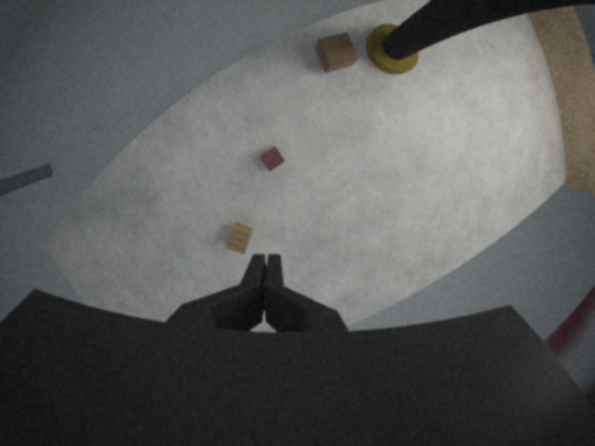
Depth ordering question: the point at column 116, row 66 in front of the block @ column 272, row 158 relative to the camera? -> No.
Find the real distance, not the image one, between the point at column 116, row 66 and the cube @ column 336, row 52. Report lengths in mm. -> 1459 mm.
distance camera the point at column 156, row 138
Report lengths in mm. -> 355 mm.
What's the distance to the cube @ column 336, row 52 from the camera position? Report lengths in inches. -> 11.1 in.
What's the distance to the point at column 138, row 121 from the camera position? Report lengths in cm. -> 109.0 cm.
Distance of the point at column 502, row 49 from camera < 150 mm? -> No.
